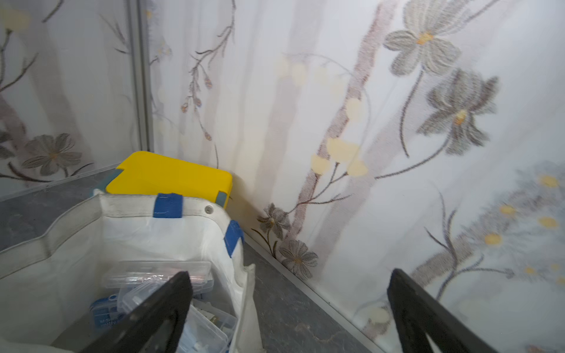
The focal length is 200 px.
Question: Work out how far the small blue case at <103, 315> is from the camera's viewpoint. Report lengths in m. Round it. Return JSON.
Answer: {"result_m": 0.29}

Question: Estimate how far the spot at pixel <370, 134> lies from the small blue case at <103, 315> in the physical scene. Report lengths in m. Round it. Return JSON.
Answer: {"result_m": 0.48}

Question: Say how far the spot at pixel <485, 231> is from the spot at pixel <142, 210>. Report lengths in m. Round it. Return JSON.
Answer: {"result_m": 0.49}

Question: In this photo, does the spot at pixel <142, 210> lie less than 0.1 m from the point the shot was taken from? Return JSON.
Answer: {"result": false}

